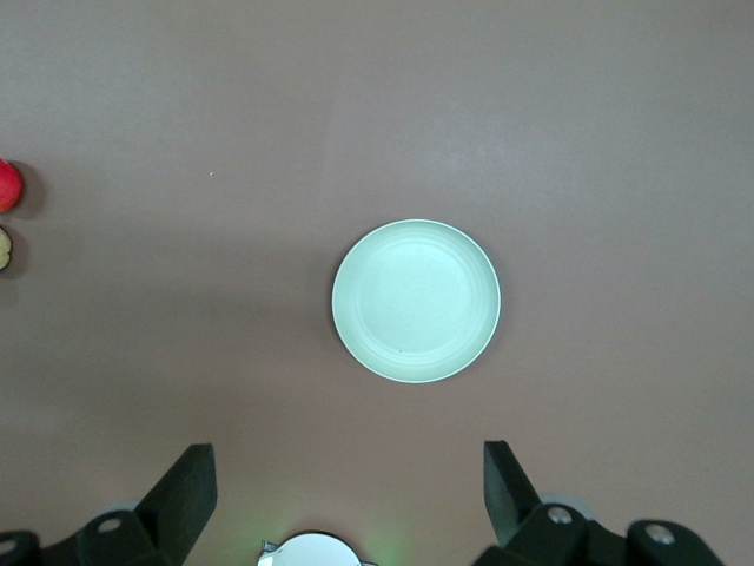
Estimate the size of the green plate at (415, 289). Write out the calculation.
Actual span ≈ 22.5 cm
Opposite edges: (357, 359), (474, 242)
Span in the image = √((474 − 357)² + (359 − 242)²) = 165 px
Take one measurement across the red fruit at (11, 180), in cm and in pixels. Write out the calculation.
Actual span ≈ 5.6 cm
Opposite edges: (11, 165), (11, 208)
Span in the image = 208 − 165 = 43 px
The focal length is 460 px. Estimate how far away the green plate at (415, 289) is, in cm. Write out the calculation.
Depth = focal length × actual span ÷ span in the image = 460 × 22.5 ÷ 165 = 62.7 cm
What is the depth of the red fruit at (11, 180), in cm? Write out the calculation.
Depth = focal length × actual span ÷ span in the image = 460 × 5.6 ÷ 43 = 59.9 cm
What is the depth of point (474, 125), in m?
0.586
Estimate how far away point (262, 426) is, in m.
0.678
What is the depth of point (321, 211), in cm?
61.6
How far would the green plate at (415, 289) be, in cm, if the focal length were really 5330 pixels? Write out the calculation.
Depth = focal length × actual span ÷ span in the image = 5330 × 22.5 ÷ 165 = 726.8 cm
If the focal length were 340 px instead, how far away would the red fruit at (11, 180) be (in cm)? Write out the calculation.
Depth = focal length × actual span ÷ span in the image = 340 × 5.6 ÷ 43 = 44.3 cm
